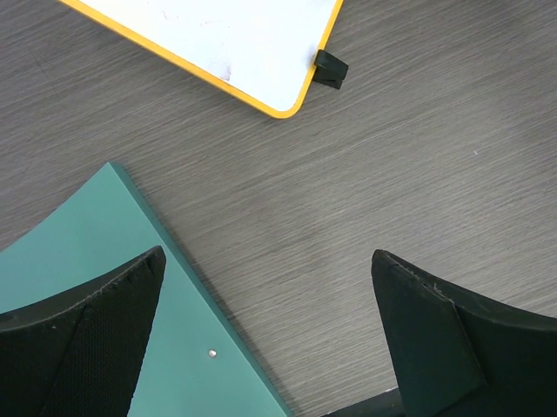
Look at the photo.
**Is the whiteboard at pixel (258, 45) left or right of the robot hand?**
left

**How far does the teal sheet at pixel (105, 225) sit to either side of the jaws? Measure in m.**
0.157m to the left

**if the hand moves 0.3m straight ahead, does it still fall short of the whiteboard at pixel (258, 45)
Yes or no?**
no

